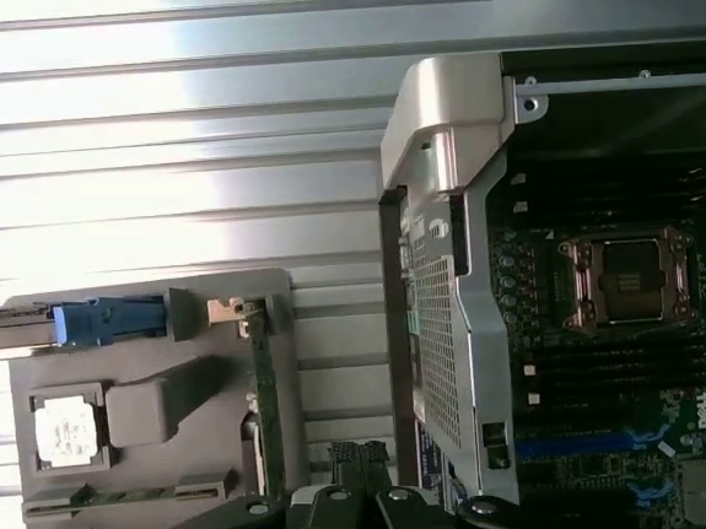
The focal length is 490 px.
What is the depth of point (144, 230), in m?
0.371
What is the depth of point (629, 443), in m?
0.352
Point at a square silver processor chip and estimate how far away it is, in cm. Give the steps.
Position in the image: (68, 441)
Edges: (62, 398), (70, 465)
Size in pixels = √((70 - 62)² + (465 - 398)²) = 67 px
Actual size ≈ 4.9 cm
Distance = focal length · actual size / size in pixels = 490 · 4.9 / 67 = 35.8 cm
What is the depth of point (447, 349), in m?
0.243
